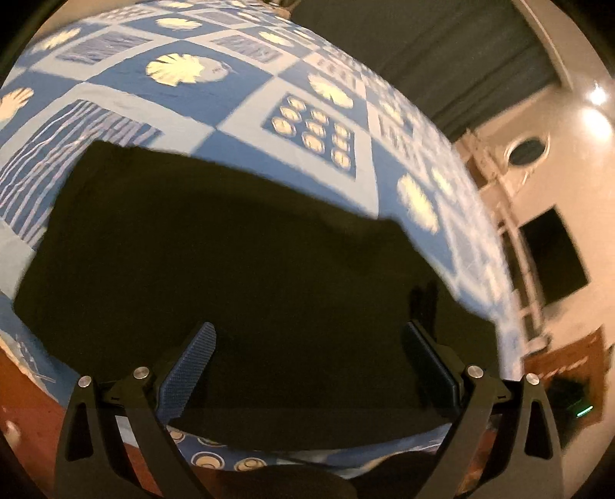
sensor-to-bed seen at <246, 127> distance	241mm
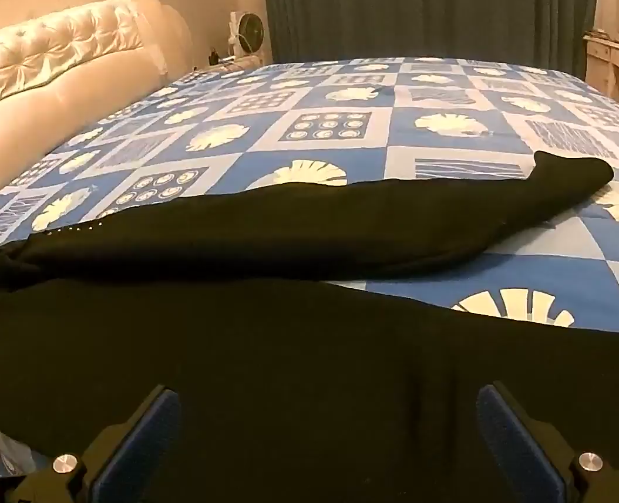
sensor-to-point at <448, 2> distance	2205mm
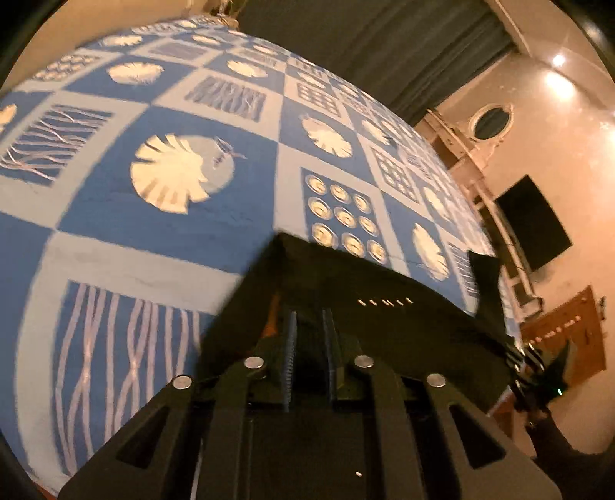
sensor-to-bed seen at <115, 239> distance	156mm
